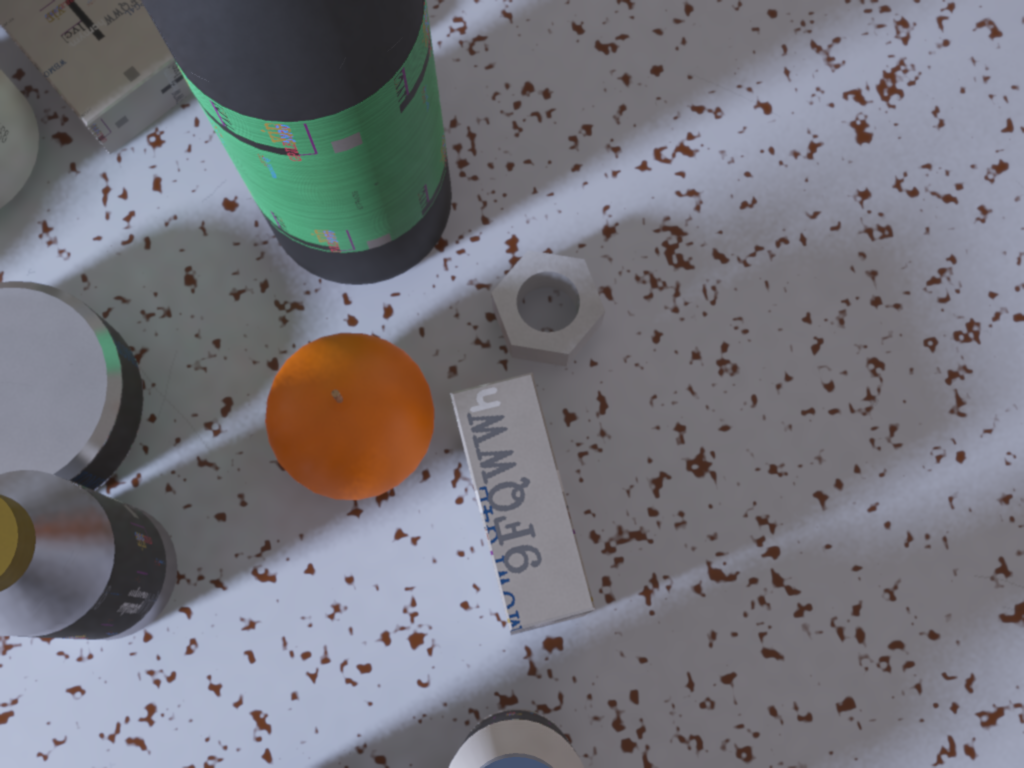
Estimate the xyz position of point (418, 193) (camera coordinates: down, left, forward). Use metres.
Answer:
(-0.068, 0.033, 0.423)

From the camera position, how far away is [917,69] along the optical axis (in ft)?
1.65

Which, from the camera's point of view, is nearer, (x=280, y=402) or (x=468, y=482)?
(x=280, y=402)

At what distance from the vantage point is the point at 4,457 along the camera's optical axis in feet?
1.41

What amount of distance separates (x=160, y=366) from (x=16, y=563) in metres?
0.15

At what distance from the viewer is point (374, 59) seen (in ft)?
1.05

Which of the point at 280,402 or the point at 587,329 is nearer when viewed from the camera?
the point at 280,402

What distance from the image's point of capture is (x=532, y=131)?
0.50 meters

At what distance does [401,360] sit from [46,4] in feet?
0.69

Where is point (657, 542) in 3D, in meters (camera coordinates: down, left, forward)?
(0.061, -0.056, 0.458)

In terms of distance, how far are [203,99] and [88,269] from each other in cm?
16.6

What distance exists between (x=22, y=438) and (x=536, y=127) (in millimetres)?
236

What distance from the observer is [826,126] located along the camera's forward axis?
496 millimetres

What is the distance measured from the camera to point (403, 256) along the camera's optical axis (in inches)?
18.30

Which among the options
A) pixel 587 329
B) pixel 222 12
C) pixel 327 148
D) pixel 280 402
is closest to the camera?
pixel 222 12

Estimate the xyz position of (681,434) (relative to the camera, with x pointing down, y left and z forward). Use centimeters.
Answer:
(2.0, -6.6, 46.7)

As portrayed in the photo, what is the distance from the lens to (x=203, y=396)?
471 mm

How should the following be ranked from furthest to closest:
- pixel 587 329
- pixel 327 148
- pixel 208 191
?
pixel 208 191 → pixel 587 329 → pixel 327 148

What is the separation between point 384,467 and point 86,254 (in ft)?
0.54

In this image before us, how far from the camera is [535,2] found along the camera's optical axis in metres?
0.51

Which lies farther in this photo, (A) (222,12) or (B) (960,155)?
(B) (960,155)

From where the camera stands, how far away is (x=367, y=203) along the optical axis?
402 millimetres
